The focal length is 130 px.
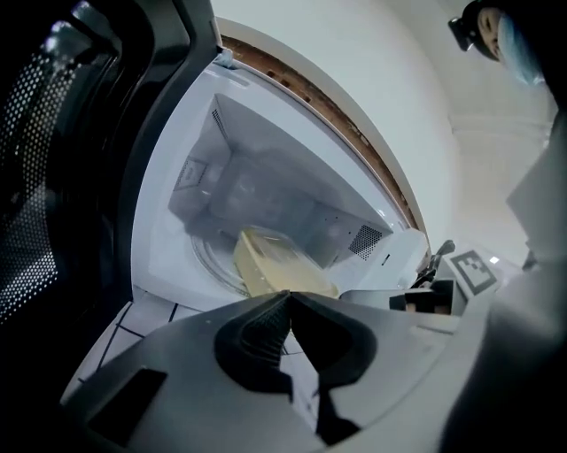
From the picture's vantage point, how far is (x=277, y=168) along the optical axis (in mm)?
326

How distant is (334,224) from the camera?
307mm

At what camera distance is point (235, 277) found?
170mm

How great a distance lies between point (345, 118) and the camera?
20.60 inches

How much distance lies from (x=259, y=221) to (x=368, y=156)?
28.28 inches

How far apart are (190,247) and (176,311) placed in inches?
3.48

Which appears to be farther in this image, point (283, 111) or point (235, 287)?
point (235, 287)

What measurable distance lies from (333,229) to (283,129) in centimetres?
25.6

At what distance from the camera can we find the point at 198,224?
22.8 cm

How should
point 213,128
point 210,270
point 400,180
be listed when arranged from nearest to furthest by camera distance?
point 213,128 < point 210,270 < point 400,180

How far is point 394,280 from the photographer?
0.184 metres

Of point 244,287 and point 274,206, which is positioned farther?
point 274,206

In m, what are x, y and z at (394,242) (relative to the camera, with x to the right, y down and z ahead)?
(0.189, 0.030, 0.193)

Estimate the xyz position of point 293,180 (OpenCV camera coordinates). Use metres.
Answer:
(0.023, -0.121, 0.349)

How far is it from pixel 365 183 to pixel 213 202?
13.21 inches

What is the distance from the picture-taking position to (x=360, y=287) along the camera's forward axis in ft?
0.678

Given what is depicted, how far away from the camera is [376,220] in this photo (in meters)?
0.186
